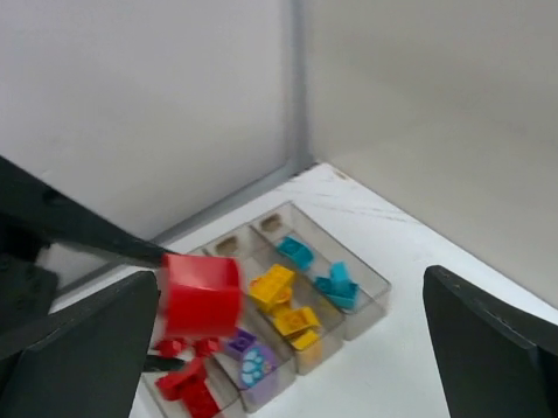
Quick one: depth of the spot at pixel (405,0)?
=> around 0.606 meters
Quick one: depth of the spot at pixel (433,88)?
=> around 0.626 meters
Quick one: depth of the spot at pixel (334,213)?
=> around 0.797 meters
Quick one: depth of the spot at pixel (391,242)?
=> around 0.730 meters
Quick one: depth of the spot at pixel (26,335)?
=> around 0.095 meters
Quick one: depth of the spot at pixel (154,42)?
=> around 0.698 meters
